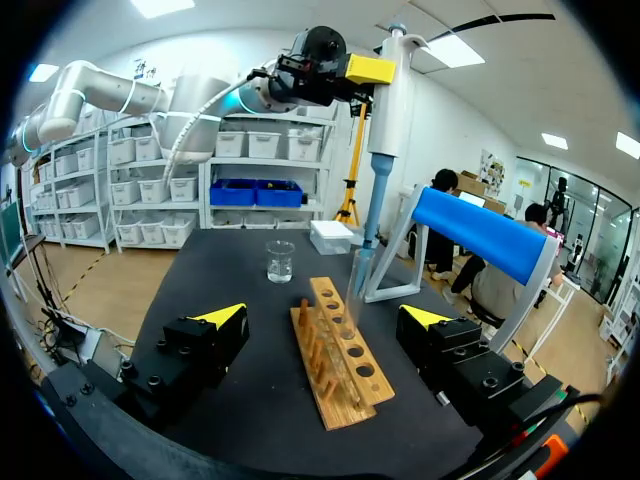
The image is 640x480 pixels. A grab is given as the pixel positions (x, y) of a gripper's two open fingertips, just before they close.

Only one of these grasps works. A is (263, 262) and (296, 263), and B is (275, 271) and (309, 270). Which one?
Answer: A

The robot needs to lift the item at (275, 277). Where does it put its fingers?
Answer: [[262, 263], [297, 263]]

